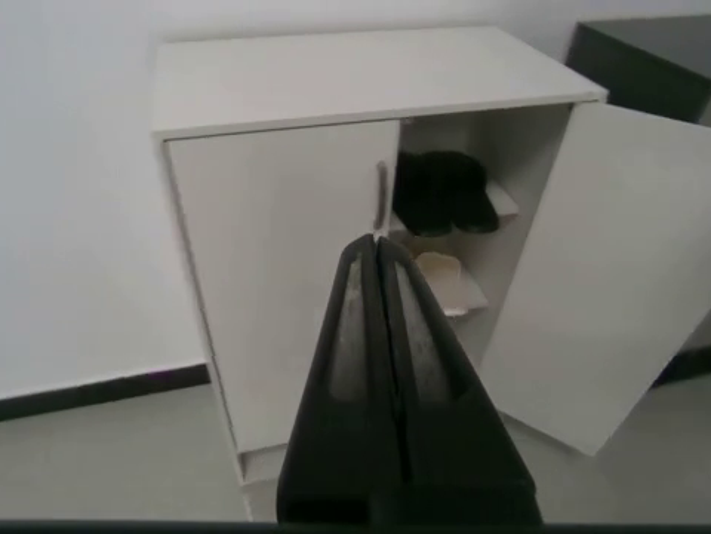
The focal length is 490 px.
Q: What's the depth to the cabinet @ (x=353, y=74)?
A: about 54 cm
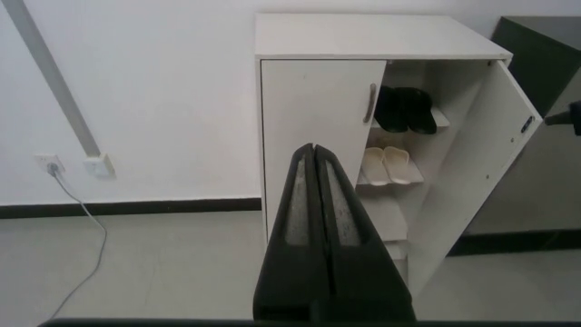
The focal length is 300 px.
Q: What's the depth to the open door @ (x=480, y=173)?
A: about 66 cm
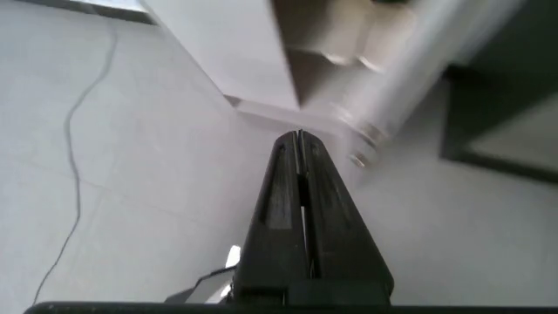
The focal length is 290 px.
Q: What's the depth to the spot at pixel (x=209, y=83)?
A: about 105 cm
